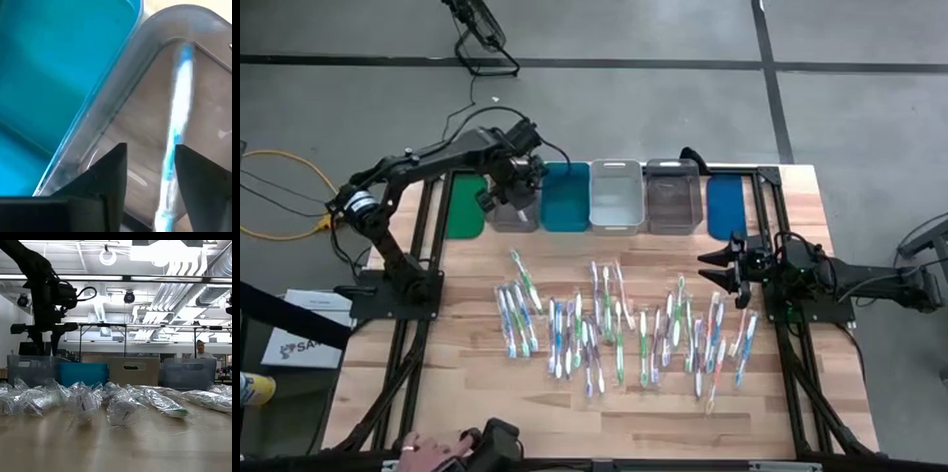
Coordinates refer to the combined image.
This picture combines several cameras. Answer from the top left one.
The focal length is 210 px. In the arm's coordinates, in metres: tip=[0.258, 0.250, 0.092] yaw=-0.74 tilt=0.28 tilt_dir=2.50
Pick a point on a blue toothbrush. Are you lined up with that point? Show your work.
Blue toothbrush: pixel (178, 113)
Where the gripper would land: (175, 108)
Offset right in the image ≈ 0.003 m
Offset up in the image ≈ -0.004 m
Image right, in the arm's axes = (cos(yaw), sin(yaw)) = (cos(-0.74), sin(-0.74)) = (0.738, -0.674)
Image up, in the arm's axes = (-sin(yaw), cos(yaw)) = (0.674, 0.738)
Move = offset right · image right + offset up · image up = 0.003 · (0.738, -0.674) + (-0.004) · (0.674, 0.738) = (0.000, -0.005) m
New position = tip + move = (0.258, 0.250) + (0.000, -0.005) = (0.258, 0.245) m
Distance to move = √(0.000² + (-0.005)²) = 0.005 m
Lined up (within 0.02 m)? 0.005 < 0.02, so yes
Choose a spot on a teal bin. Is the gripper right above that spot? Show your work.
Teal bin: pixel (40, 64)
Where the gripper would land: (175, 108)
Offset right in the image ≈ -0.124 m
Offset up in the image ≈ 0.035 m
Image right, in the arm's axes = (cos(yaw), sin(yaw)) = (cos(-0.74), sin(-0.74)) = (0.738, -0.674)
Image up, in the arm's axes = (-sin(yaw), cos(yaw)) = (0.674, 0.738)
Move = offset right · image right + offset up · image up = -0.124 · (0.738, -0.674) + 0.035 · (0.674, 0.738) = (-0.068, 0.109) m
New position = tip + move = (0.258, 0.250) + (-0.068, 0.109) = (0.190, 0.359) m
Distance to move = √((-0.068)² + 0.109²) = 0.128 m
Lined up (within 0.02 m)? 0.128 ≥ 0.02, so no
